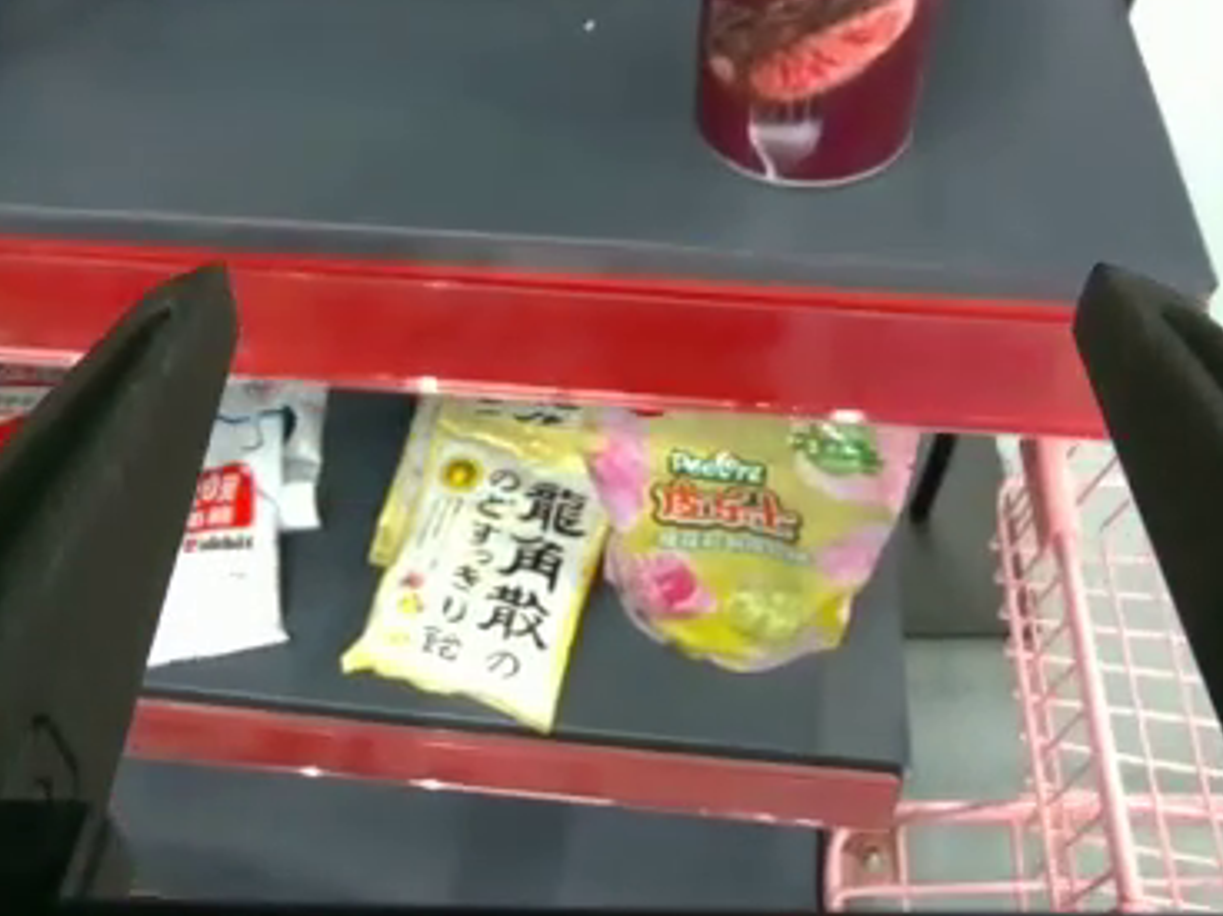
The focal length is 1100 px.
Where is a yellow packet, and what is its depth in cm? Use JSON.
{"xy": [501, 557], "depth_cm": 68.5}
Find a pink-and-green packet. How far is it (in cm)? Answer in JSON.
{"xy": [744, 524], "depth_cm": 57.9}
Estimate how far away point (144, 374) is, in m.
0.104
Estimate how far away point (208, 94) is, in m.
0.361
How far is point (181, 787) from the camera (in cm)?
103.1
